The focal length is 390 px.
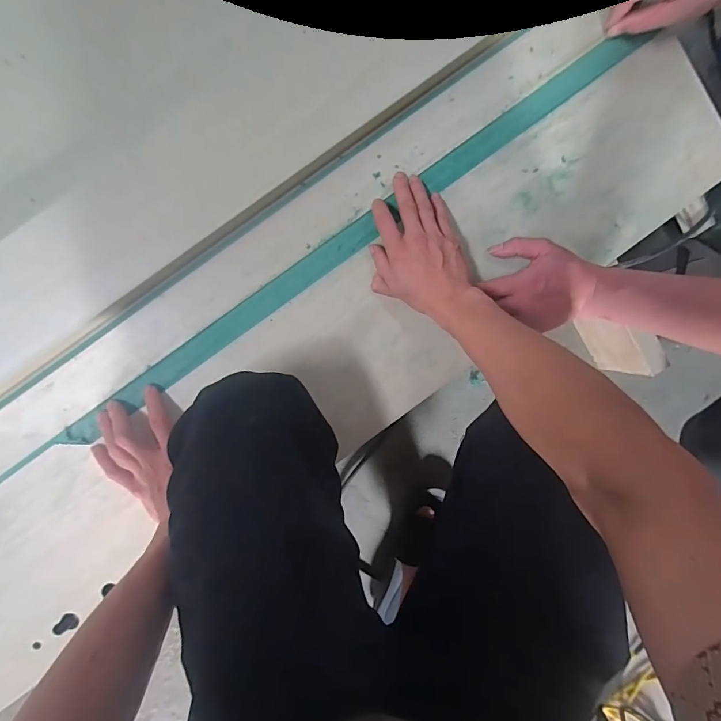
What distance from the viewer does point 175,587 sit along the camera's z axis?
13.26 inches

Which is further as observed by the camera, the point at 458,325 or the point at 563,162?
the point at 563,162

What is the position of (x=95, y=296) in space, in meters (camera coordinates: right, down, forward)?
(-0.279, -0.067, 0.414)

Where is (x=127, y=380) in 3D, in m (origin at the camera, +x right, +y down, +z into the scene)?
(-0.273, 0.024, 0.460)

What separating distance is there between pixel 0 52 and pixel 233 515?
526 millimetres

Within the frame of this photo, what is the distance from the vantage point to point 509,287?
449 millimetres

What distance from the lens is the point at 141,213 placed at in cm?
39.8

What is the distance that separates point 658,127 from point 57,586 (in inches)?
35.87

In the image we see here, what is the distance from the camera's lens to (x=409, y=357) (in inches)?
18.74

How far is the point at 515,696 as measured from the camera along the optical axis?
0.380 metres

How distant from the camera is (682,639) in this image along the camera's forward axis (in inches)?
7.02

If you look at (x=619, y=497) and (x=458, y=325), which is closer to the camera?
(x=619, y=497)

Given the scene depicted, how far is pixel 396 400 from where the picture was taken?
481 mm

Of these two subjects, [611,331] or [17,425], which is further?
[611,331]

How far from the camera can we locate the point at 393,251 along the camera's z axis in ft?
1.405

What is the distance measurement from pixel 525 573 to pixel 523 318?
0.920 feet

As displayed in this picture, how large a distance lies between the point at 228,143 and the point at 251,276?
13.8 cm

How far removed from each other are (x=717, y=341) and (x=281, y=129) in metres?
0.485

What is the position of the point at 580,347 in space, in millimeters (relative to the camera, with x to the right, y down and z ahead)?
(370, -22, 660)

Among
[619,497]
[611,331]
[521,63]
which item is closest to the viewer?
[619,497]

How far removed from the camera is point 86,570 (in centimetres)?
47.7

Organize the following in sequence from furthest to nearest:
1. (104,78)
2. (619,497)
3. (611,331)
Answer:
(611,331)
(104,78)
(619,497)

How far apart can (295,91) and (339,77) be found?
0.162 ft
